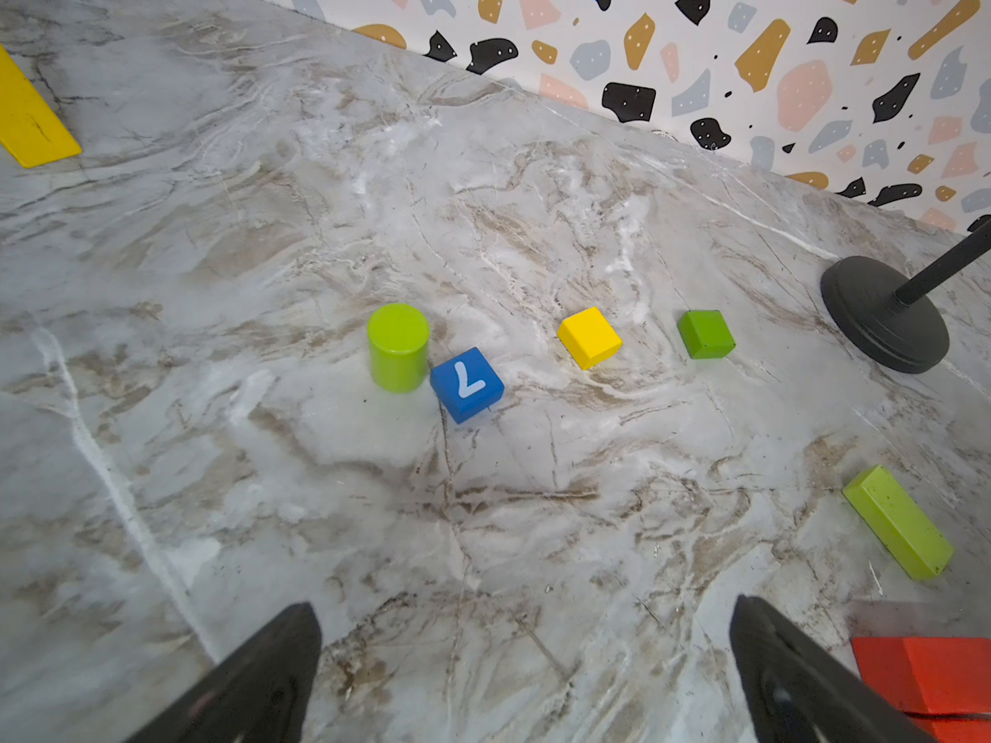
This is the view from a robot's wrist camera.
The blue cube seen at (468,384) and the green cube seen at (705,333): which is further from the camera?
the green cube

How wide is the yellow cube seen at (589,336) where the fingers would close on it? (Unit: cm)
3.2 centimetres

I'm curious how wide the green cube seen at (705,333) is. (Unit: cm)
3.3 centimetres

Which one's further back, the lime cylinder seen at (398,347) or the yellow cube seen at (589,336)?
the yellow cube

